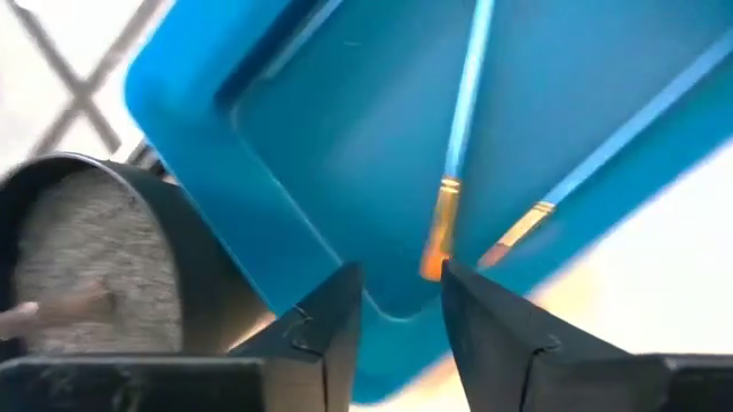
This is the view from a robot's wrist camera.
Q: Current distance from fingertips to the gold ferrule at column 543, row 207? (Unit: centimeters) Reply in plain English.
A: 10.2 cm.
Q: Forward gap along the approach axis between gripper tips and the blue-handled brush at column 439, row 247? (Unit: centimeters) Reply in plain English.
A: Roughly 7.6 cm ahead of the tips.
Q: The blue-handled brush at column 439, row 247, relative to the gripper: left side or right side? Reply in plain English.
A: Right, that's it.
